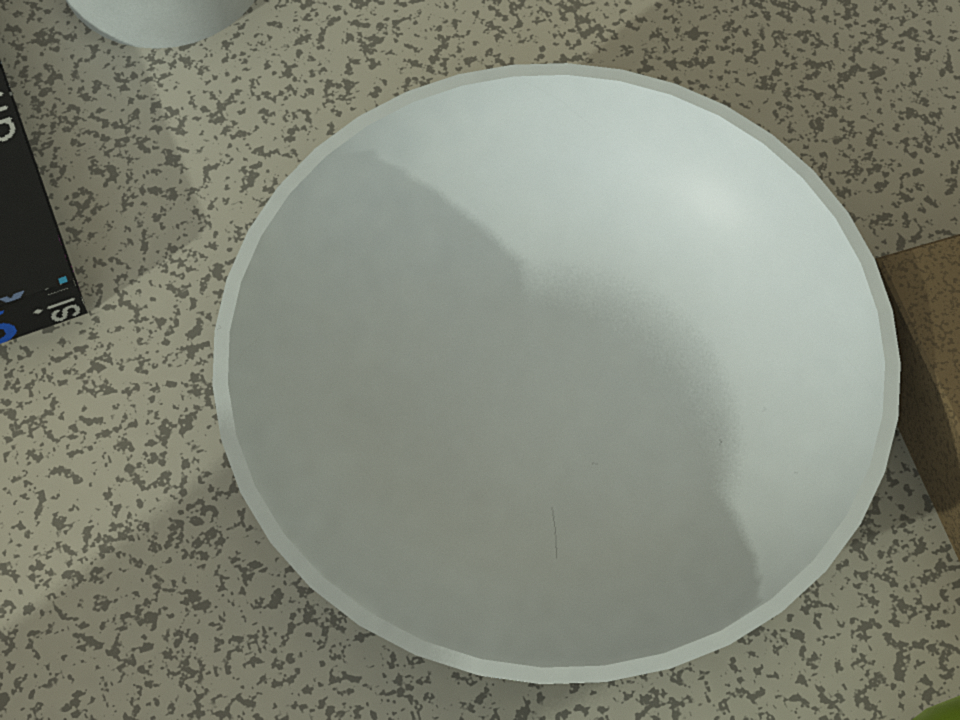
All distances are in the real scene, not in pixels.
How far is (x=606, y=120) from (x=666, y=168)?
17 millimetres

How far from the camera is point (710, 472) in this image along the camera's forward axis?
0.36 metres

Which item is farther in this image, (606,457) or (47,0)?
(47,0)

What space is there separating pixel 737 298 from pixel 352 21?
0.386ft

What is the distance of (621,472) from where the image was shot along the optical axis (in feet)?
1.20

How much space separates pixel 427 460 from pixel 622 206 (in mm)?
71

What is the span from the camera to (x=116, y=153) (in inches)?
15.89

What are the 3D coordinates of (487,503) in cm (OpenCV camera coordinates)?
(0.2, 3.0, 36.2)

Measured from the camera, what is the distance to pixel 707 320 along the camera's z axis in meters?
0.38

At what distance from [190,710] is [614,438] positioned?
0.10 m

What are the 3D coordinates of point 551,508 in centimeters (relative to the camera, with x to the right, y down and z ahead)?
(1.5, 3.1, 36.1)

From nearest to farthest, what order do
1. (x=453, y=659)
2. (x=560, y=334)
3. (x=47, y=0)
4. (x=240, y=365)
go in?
1. (x=453, y=659)
2. (x=240, y=365)
3. (x=560, y=334)
4. (x=47, y=0)

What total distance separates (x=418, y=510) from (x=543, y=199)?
76 millimetres

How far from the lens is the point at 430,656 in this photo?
12.46 inches

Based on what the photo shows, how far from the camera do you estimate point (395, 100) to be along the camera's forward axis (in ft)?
1.21

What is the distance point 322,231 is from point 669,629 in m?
0.11

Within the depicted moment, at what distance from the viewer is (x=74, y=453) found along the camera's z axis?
1.218 feet

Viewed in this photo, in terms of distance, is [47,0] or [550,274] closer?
[550,274]

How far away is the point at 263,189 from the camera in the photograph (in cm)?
39.9

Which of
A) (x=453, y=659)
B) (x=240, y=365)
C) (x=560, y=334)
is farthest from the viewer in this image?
(x=560, y=334)

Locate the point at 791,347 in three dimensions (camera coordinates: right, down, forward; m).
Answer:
(0.065, -0.003, 0.367)

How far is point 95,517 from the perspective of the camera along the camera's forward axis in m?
0.36
